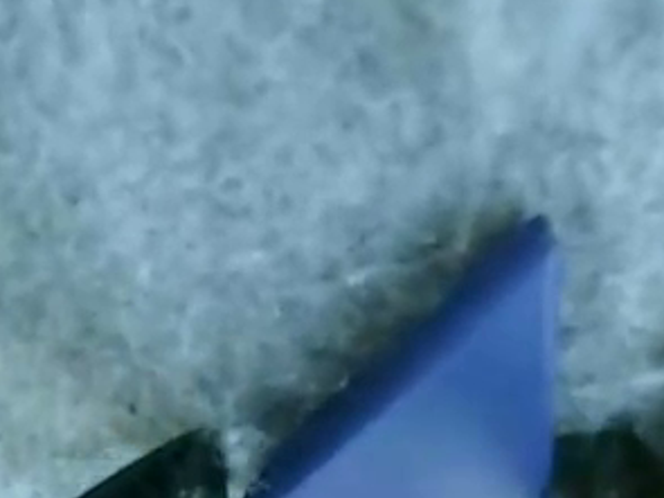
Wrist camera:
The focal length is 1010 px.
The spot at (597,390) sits 11.2 cm from the camera.
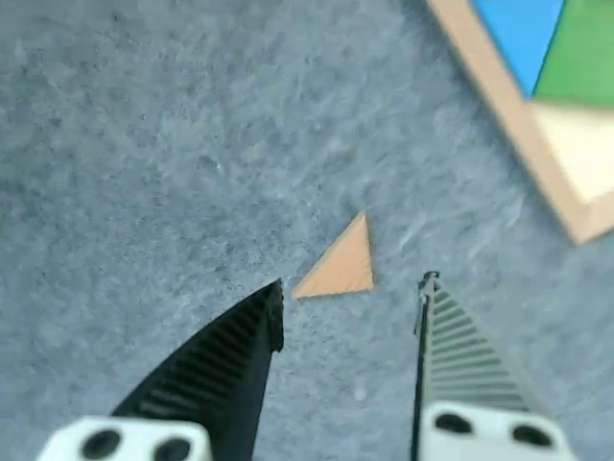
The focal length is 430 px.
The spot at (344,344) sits 20.2 cm from the camera.
